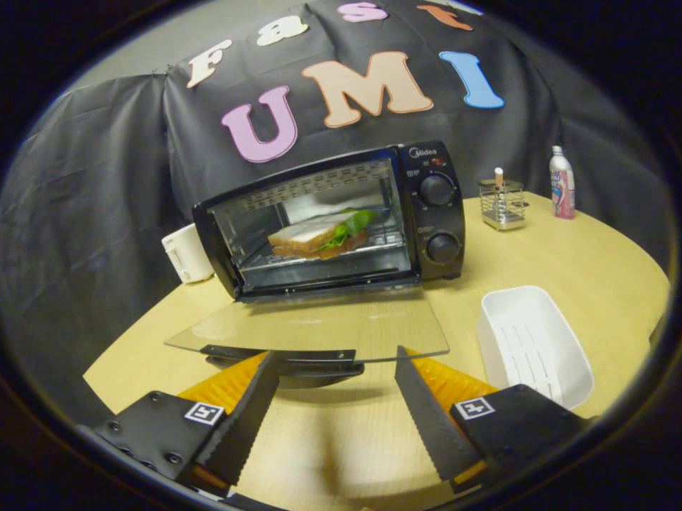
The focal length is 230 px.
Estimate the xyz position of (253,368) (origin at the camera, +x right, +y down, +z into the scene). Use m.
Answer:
(-0.052, 0.076, 0.114)

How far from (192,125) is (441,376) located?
1.155 m

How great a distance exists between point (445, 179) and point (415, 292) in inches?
6.48

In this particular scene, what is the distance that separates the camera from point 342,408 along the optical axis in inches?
6.38

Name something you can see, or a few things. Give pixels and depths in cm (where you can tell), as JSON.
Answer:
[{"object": "bottle", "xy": [562, 183]}, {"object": "empty white tray", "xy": [536, 344]}, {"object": "round wooden table", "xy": [589, 262]}, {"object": "black toaster oven", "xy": [432, 212], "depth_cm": 23.7}, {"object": "dark door handle", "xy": [287, 358]}, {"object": "white appliance", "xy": [185, 253], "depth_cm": 54.4}]

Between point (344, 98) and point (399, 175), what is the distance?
1.918 feet

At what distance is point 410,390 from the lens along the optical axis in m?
0.103

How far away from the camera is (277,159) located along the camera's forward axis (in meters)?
0.722

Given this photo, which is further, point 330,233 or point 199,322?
point 199,322

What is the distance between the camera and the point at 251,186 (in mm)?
259

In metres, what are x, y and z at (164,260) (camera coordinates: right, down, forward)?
(-0.736, 0.012, 0.768)

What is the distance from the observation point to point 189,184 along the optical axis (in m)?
0.809

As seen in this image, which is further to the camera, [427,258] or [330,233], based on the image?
[330,233]

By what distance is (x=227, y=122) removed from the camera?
67.4 cm

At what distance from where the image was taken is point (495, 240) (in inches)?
14.63

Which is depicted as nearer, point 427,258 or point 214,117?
point 427,258

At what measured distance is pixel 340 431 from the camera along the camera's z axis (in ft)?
0.450

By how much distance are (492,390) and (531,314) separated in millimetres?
156
